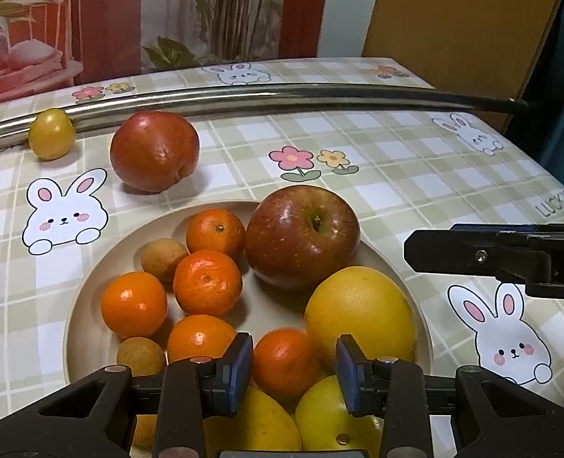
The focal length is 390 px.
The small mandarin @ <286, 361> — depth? 0.171 metres
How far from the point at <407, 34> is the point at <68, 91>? 0.570 metres
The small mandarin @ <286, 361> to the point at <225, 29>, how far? 0.693 metres
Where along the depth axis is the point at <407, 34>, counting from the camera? 0.626 metres
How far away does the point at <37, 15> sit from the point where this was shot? 0.482 metres
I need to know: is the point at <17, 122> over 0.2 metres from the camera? yes
